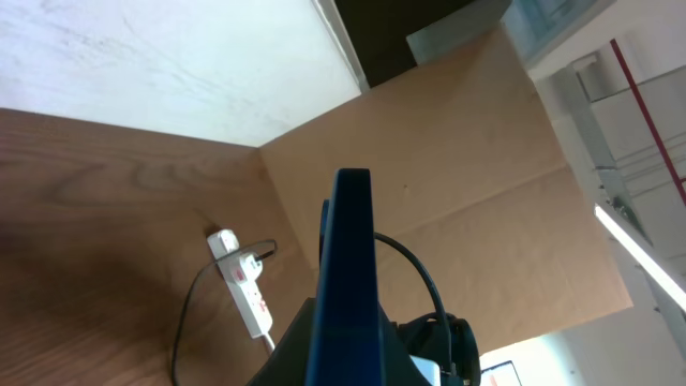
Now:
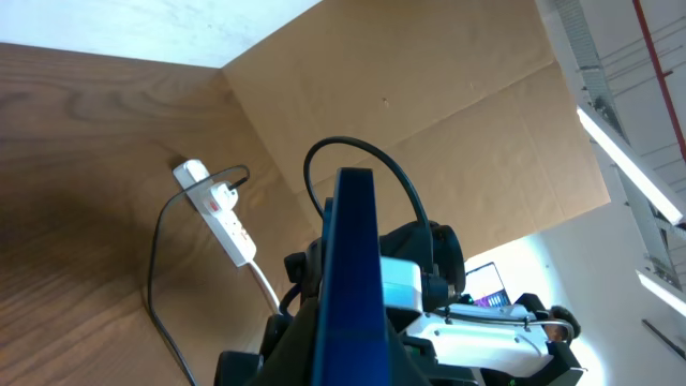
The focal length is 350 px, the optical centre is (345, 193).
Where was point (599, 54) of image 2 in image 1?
[614, 156]
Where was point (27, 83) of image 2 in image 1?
[106, 155]
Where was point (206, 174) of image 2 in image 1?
[236, 244]
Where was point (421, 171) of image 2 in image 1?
[438, 257]
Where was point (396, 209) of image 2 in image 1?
[410, 295]
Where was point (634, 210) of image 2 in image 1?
[665, 317]
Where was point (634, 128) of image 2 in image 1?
[655, 229]
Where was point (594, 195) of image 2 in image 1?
[615, 297]
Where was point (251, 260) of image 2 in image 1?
[266, 332]
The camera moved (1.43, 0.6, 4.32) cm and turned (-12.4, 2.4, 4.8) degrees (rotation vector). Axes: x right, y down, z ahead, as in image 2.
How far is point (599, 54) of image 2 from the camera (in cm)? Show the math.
Same point in image 1: (614, 156)
Lens distortion: small
With the camera's turn undone = (614, 156) rotated by (12.4, -2.4, -4.8) degrees = (598, 56)
Parallax in y = 56 - 54 = 2 px, too small to triangulate
Depth by eye ≈ 259.8 cm
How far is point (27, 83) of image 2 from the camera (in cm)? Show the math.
Same point in image 1: (106, 155)
Lens distortion: small
With the camera's turn undone = (106, 155) rotated by (12.4, -2.4, -4.8) degrees = (67, 96)
Parallax in x = 67 - 27 = 40 px
Pixels from centre = 67 - 345 = -278 px
Depth = (focal length * move right - pixels from centre * move ahead) / parallax = (350 * 1.43 - (-278) * 4.32) / 40 = (500.5 - (-1200.96)) / 40 = 1701.46 / 40 = 42.5 cm
